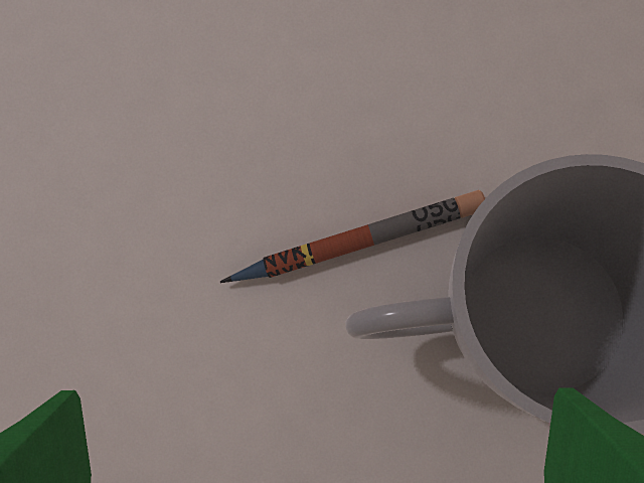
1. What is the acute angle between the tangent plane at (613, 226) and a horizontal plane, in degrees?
84
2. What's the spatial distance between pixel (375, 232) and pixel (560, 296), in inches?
3.6
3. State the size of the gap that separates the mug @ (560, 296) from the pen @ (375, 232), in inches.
0.6
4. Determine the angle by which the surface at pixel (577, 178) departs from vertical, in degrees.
1
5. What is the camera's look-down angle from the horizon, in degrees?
75
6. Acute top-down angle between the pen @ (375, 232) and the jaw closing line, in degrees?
16
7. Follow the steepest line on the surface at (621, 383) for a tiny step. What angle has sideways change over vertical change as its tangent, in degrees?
7
